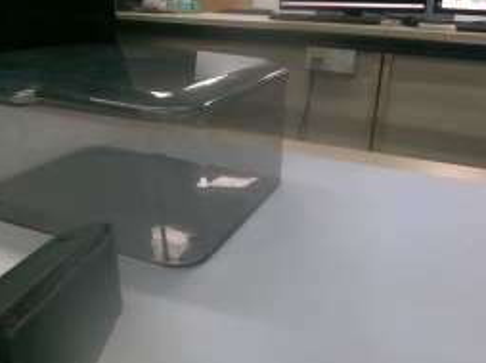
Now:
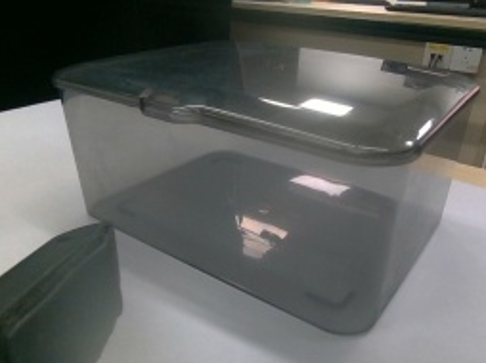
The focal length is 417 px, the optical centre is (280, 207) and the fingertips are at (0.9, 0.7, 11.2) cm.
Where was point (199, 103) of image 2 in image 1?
[34, 88]
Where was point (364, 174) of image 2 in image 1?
[171, 133]
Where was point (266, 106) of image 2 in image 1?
[91, 86]
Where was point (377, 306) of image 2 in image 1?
[210, 243]
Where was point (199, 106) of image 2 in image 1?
[35, 90]
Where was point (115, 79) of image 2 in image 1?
out of view
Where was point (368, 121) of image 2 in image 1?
[173, 89]
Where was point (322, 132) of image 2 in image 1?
[130, 101]
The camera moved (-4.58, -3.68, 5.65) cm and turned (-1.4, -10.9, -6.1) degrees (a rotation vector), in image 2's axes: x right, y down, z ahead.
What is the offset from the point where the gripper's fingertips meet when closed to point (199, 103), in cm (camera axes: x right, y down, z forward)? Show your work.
Match in image 1: (34, 88)
Lens distortion: small
Corrected for the turn = (34, 88) rotated by (1.4, 10.9, 6.1) degrees = (143, 68)
Disparity in x = 143 − 199 = -56 px
Pixels from centre = 143 − 280 = -137 px
Depth = (focal length × move right − pixels from centre × move ahead) ÷ disparity = (417 × (-4.58) − (-137) × 5.65) ÷ (-56) = (-1909.86 − (-774.05)) ÷ (-56) = -1135.81 ÷ (-56) = 20.3 cm
Right of the camera = (x − centre x) × depth ÷ focal length = (199 − 280) × 20.3 ÷ 417 = -3.9 cm
Down from the camera = (y − centre y) × depth ÷ focal length = (103 − 207) × 20.3 ÷ 417 = -5.1 cm
From the fingertips = (right, down, depth) − fingertips = (-3.9, -5.1, 20.3) − (0.9, 0.7, 11.2) = (-4.8, -5.8, 9.1) cm
Is that point where the fingertips would close? no
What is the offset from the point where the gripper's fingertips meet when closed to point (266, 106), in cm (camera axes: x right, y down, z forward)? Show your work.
Match in image 1: (91, 86)
Lens distortion: small
Corrected for the turn = (91, 86) rotated by (1.4, 10.9, 6.1) degrees = (192, 68)
Disparity in x = 192 − 266 = -74 px
Pixels from centre = 192 − 280 = -88 px
Depth = (focal length × move right − pixels from centre × move ahead) ÷ disparity = (417 × (-4.58) − (-88) × 5.65) ÷ (-74) = (-1909.86 − (-497.2)) ÷ (-74) = -1412.66 ÷ (-74) = 19.1 cm
Right of the camera = (x − centre x) × depth ÷ focal length = (266 − 280) × 19.1 ÷ 417 = -0.6 cm
Down from the camera = (y − centre y) × depth ÷ focal length = (106 − 207) × 19.1 ÷ 417 = -4.6 cm
From the fingertips = (right, down, depth) − fingertips = (-0.6, -4.6, 19.1) − (0.9, 0.7, 11.2) = (-1.5, -5.3, 7.9) cm
Is that point where the fingertips would close? no
